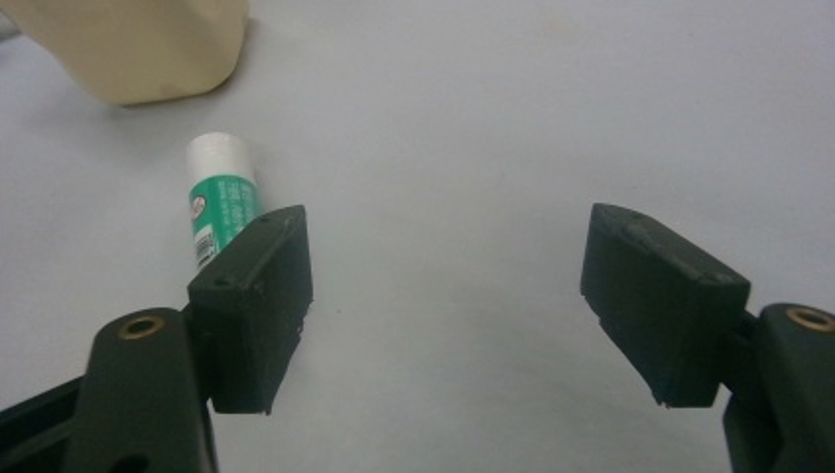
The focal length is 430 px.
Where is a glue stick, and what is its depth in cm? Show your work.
Pixel: (225, 192)
Edge pixels: (192, 202), (256, 196)
Size in the image = √((256 - 192)² + (202 - 196)²) = 64 px
True size ≈ 2.3 cm
Distance = focal length · true size / size in the image = 430 · 2.3 / 64 = 15.5 cm
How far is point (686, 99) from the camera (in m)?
0.18
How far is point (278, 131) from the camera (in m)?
0.20
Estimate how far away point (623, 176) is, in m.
0.17
